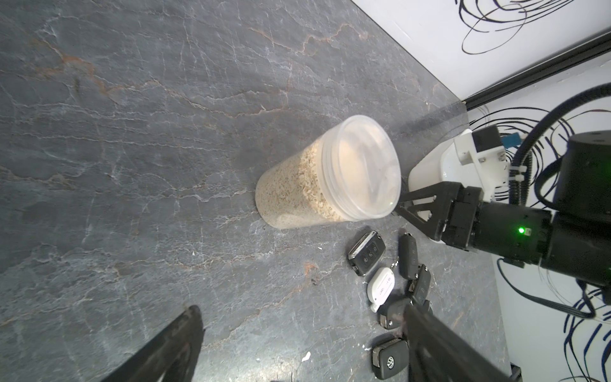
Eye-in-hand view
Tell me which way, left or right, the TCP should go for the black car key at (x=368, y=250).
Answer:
right
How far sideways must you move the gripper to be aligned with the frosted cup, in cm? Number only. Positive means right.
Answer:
2.0
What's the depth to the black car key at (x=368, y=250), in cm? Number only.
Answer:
27.7
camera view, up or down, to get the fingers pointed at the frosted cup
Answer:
up
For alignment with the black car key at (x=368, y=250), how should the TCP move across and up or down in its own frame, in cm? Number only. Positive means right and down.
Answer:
(8.4, 9.9)
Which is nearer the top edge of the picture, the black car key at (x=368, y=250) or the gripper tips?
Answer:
the black car key at (x=368, y=250)
